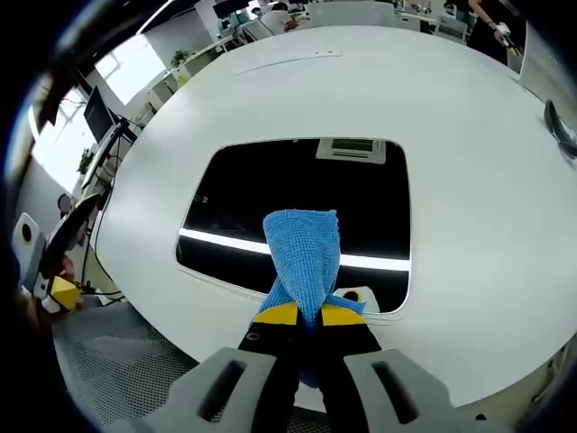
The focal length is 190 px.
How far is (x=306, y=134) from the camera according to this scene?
0.646 ft

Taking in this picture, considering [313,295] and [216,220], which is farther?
[216,220]

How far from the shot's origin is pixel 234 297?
0.15 metres

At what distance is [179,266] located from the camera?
17.3cm

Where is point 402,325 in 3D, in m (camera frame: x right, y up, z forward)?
(0.075, -0.076, 0.107)

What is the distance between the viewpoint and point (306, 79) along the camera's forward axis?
0.840 feet

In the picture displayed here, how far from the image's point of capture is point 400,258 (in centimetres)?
12.1

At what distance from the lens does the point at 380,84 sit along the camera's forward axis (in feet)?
0.69

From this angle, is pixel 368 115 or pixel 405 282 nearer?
pixel 405 282

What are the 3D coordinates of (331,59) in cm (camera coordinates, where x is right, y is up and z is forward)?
(6.6, 32.4, 28.0)

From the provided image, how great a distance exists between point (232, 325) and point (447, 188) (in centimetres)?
22.6

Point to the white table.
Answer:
(468, 162)

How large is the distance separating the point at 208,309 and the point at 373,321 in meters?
0.14

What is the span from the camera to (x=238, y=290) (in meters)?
0.15

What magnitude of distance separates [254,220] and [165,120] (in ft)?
1.74

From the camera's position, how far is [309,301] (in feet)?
0.30

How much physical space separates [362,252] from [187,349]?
193 mm

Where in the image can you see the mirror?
[297, 194]

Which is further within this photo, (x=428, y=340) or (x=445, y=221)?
(x=445, y=221)
